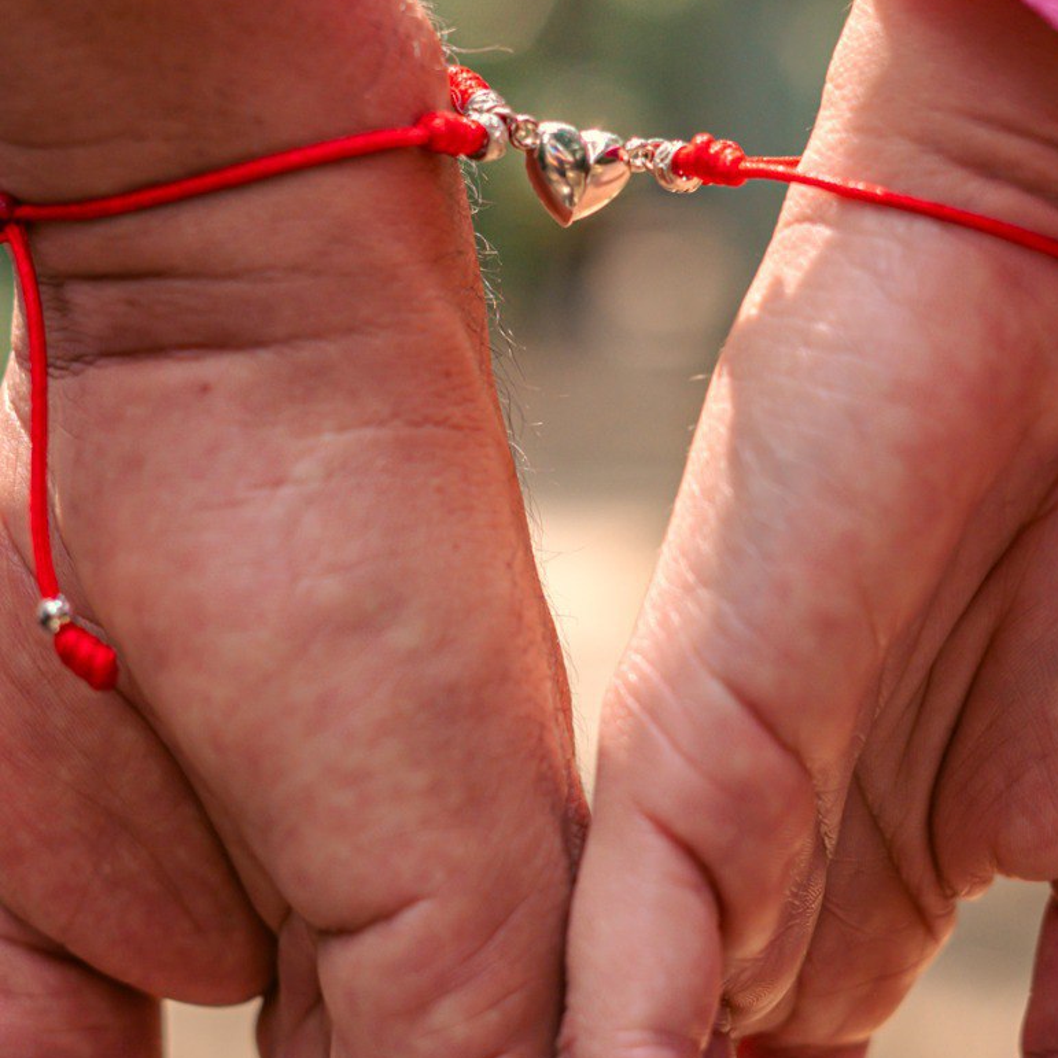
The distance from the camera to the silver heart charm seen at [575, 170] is 33.8 centimeters.
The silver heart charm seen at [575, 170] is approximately 1.2 centimeters in width.
